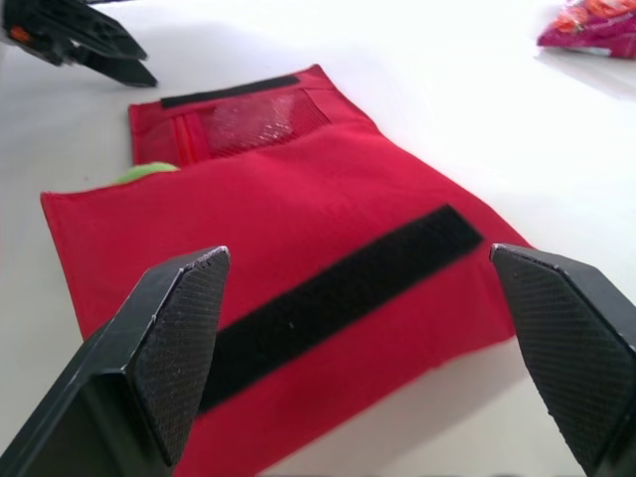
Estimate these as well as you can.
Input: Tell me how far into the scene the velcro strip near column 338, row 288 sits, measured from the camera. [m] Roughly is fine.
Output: Approximately 0.15 m.
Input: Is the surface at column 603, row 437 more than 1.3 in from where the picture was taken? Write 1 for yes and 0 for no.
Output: 1
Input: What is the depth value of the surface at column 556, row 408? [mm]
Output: Approximately 75 mm.
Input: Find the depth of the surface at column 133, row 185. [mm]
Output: Approximately 189 mm.
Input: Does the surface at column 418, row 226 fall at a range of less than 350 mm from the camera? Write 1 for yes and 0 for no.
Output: 1
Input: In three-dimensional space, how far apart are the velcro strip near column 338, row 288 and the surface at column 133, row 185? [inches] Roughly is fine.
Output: Approximately 5 in.
